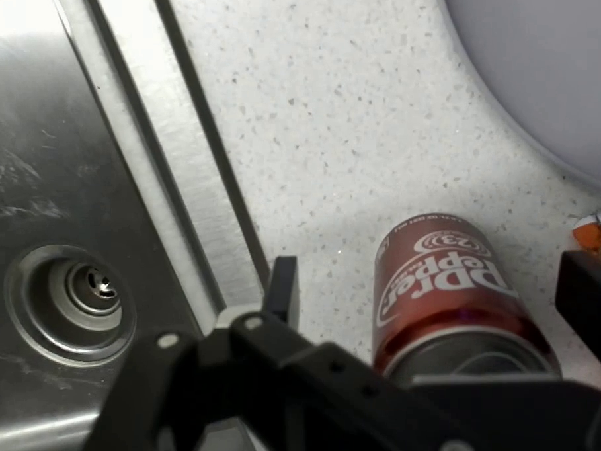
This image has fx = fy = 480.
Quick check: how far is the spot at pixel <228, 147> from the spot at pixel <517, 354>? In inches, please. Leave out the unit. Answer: 6.1
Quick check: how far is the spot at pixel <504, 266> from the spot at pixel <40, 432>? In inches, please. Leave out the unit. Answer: 17.3
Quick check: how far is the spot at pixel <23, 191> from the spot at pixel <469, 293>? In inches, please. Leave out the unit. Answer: 14.9
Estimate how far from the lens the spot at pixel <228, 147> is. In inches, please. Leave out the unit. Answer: 9.1
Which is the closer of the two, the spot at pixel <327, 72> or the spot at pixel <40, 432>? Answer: spot at pixel <327, 72>
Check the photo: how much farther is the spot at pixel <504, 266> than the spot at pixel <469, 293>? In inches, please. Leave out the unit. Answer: 3.3
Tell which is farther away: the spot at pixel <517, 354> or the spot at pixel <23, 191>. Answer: spot at pixel <23, 191>
